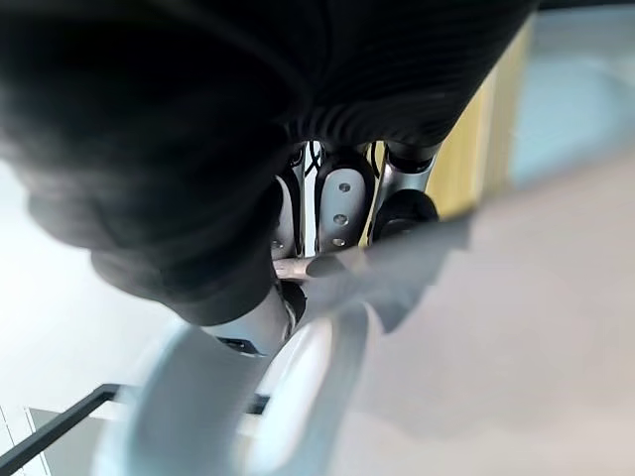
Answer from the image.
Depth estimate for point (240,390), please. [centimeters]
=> approximately 12.0 centimeters
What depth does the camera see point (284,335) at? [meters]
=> approximately 0.104 meters
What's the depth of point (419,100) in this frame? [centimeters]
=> approximately 6.0 centimeters
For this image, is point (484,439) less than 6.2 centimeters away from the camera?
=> no
